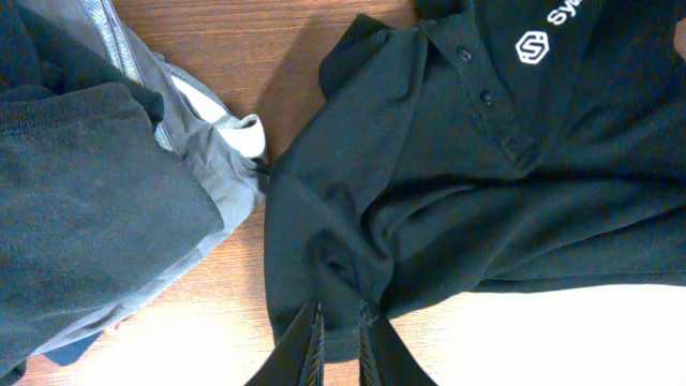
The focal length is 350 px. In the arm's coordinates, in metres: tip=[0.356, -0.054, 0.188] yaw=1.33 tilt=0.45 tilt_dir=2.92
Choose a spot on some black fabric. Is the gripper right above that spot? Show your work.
Black fabric: at (479, 173)
Where the gripper would land: (344, 236)
Gap right in the image ≈ 0.107 m
Gap up in the image ≈ 0.050 m
Image right, in the arm's axes = (cos(yaw), sin(yaw)) = (cos(1.33), sin(1.33)) = (0.238, 0.971)
Image up, in the arm's axes = (-sin(yaw), cos(yaw)) = (-0.971, 0.238)
Move = gap right · image right + gap up · image up = 0.107 · (0.238, 0.971) + 0.050 · (-0.971, 0.238) = (-0.023, 0.116) m
New position = tip + move = (0.356, -0.054) + (-0.023, 0.116) = (0.333, 0.062) m
Distance to move = √((-0.023)² + 0.116²) = 0.118 m
Lined up (within 0.02 m)? 0.118 ≥ 0.02, so no
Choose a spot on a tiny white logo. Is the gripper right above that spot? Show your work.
Tiny white logo: at (532, 44)
Where the gripper would land: (344, 236)
Gap right in the image ≈ 0.139 m
Gap up in the image ≈ 0.146 m
Image right, in the arm's axes = (cos(yaw), sin(yaw)) = (cos(1.33), sin(1.33)) = (0.238, 0.971)
Image up, in the arm's axes = (-sin(yaw), cos(yaw)) = (-0.971, 0.238)
Move = gap right · image right + gap up · image up = 0.139 · (0.238, 0.971) + 0.146 · (-0.971, 0.238) = (-0.109, 0.170) m
New position = tip + move = (0.356, -0.054) + (-0.109, 0.170) = (0.247, 0.116) m
Distance to move = √((-0.109)² + 0.170²) = 0.202 m
Lined up (within 0.02 m)? 0.202 ≥ 0.02, so no
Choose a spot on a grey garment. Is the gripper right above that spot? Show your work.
Grey garment: at (227, 175)
Where the gripper would land: (344, 236)
Gap right in the image ≈ -0.087 m
Gap up in the image ≈ 0.045 m
Image right, in the arm's axes = (cos(yaw), sin(yaw)) = (cos(1.33), sin(1.33)) = (0.238, 0.971)
Image up, in the arm's axes = (-sin(yaw), cos(yaw)) = (-0.971, 0.238)
Move = gap right · image right + gap up · image up = -0.087 · (0.238, 0.971) + 0.045 · (-0.971, 0.238) = (-0.064, -0.074) m
New position = tip + move = (0.356, -0.054) + (-0.064, -0.074) = (0.292, -0.128) m
Distance to move = √((-0.064)² + (-0.074)²) = 0.098 m
Lined up (within 0.02 m)? 0.098 ≥ 0.02, so no
